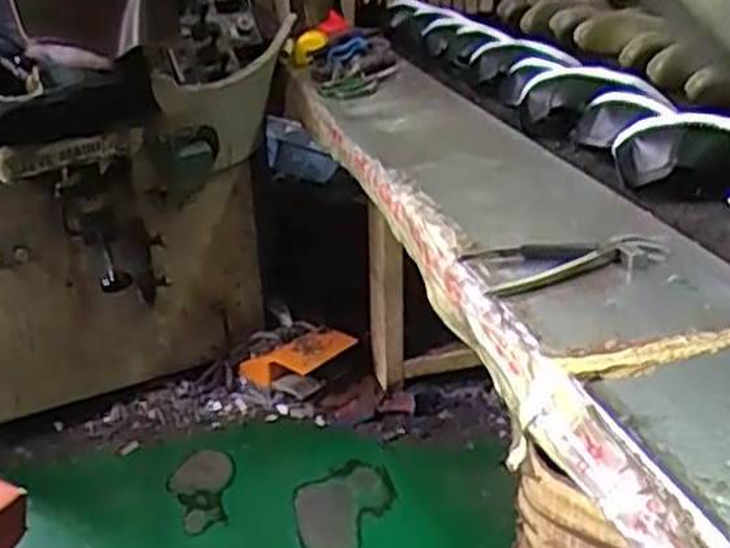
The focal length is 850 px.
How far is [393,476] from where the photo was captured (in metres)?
1.644

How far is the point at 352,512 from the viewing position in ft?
5.091

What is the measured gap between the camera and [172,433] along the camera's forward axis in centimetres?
180.8

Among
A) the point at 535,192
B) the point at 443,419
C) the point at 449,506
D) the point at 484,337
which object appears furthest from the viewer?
the point at 443,419

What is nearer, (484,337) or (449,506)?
(484,337)

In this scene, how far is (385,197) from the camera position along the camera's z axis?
110.0 cm

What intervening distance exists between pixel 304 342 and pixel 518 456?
4.029ft

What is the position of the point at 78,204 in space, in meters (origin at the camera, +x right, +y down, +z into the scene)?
(-0.550, -0.134, 1.609)

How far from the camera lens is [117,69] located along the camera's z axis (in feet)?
4.701

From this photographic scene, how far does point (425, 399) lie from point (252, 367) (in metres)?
0.385

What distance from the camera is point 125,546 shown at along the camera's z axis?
4.914 ft

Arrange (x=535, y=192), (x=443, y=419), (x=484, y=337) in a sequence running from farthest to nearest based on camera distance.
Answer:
(x=443, y=419) → (x=535, y=192) → (x=484, y=337)

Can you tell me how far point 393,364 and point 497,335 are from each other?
1113 millimetres

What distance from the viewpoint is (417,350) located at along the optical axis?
187.6 cm

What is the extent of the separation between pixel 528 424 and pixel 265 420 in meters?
1.225

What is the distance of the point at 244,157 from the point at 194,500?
0.740 meters

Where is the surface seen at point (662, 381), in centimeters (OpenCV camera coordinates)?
(22.9, 8.3, 67.5)

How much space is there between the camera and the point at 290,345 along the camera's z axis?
1.875 meters

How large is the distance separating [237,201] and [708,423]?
134.2cm

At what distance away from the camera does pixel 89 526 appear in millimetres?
1552

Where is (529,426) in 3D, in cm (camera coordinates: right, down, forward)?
(12.9, 11.9, 67.9)

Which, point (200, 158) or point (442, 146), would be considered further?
point (200, 158)

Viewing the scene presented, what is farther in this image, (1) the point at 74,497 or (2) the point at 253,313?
(2) the point at 253,313
